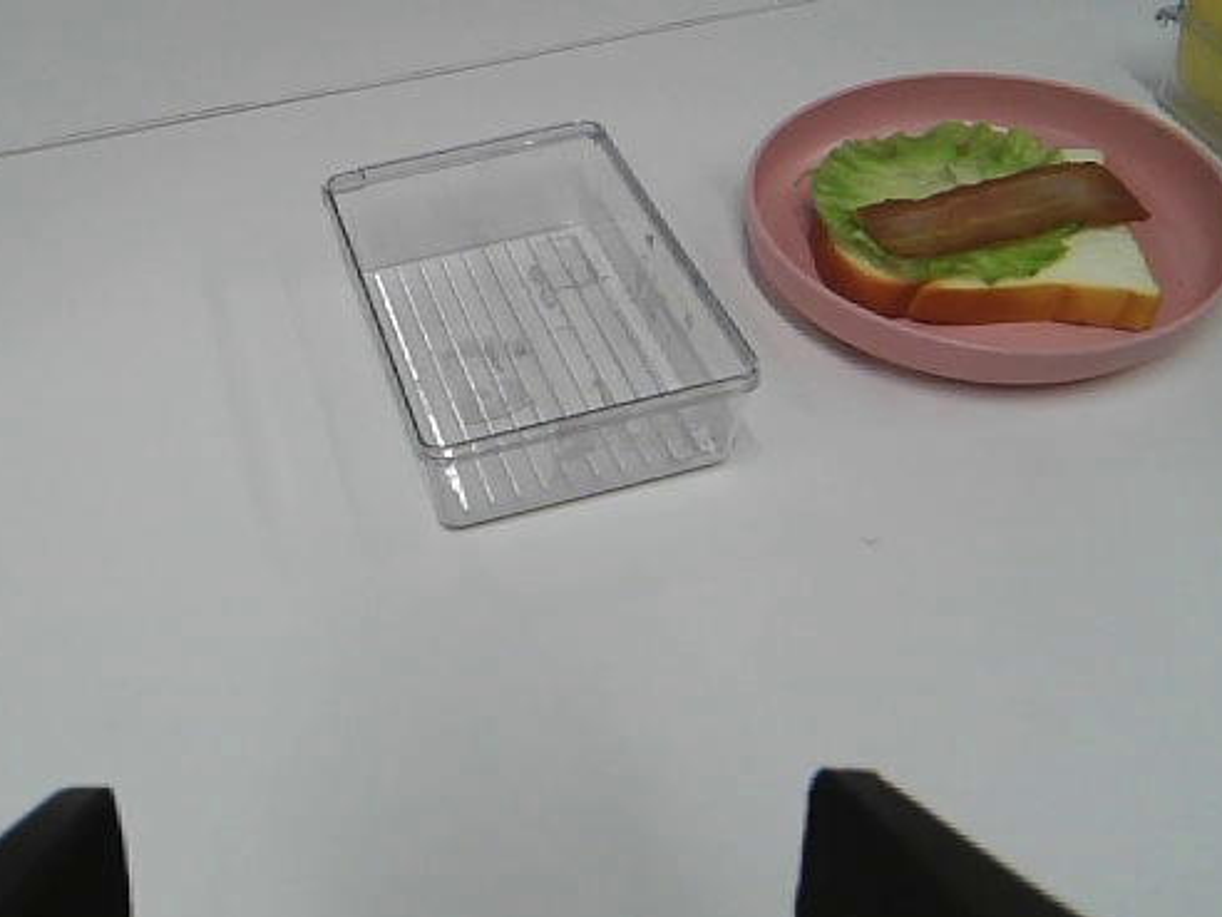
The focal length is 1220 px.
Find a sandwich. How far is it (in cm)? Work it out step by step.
Location: (959, 222)
Edges: (814, 218), (1132, 228)
Size in the image = √((1132 − 814)² + (228 − 218)²) = 318 px
Physical size ≈ 13.3 cm
Distance from the camera = focal length × physical size ÷ size in the image = 1220 × 13.3 ÷ 318 = 51.0 cm
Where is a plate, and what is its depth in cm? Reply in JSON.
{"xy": [1195, 229], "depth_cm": 54.5}
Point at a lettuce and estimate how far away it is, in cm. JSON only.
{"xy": [952, 155], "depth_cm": 57.4}
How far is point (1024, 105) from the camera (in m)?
0.602
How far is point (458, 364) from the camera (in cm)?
54.2
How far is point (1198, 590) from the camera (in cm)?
44.0
